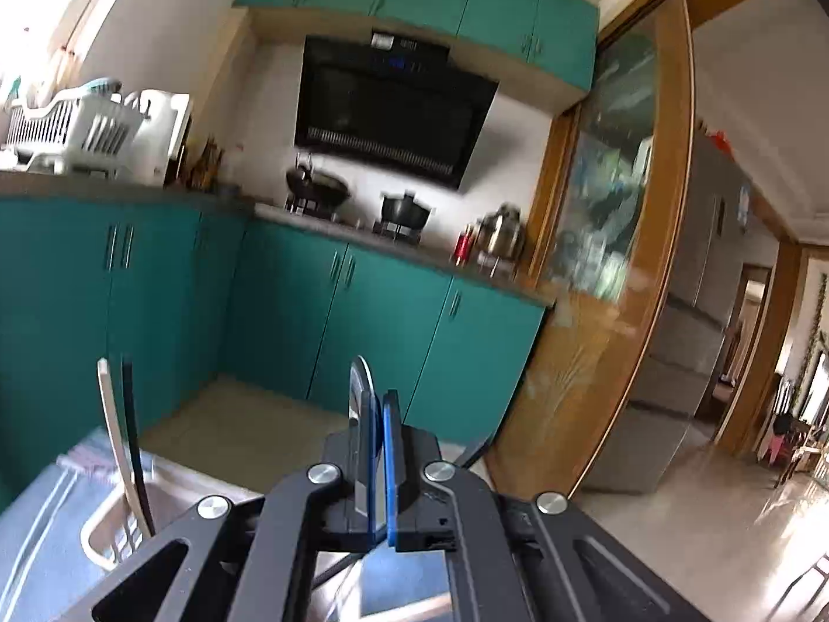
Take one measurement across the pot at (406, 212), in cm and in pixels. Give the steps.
Real size ~ 20.9 cm
Edges: (383, 202), (428, 215)
Apparent size = sqrt((428 - 383)**2 + (215 - 202)**2) = 47 px
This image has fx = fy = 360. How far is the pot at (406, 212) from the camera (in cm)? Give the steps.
Distance = focal length * real size / apparent size = 360 * 20.9 / 47 = 160.1 cm
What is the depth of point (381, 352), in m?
1.433
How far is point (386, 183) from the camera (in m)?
1.786
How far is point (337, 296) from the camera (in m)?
1.394
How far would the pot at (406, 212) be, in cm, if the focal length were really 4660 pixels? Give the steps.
Distance = focal length * real size / apparent size = 4660 * 20.9 / 47 = 2072.2 cm
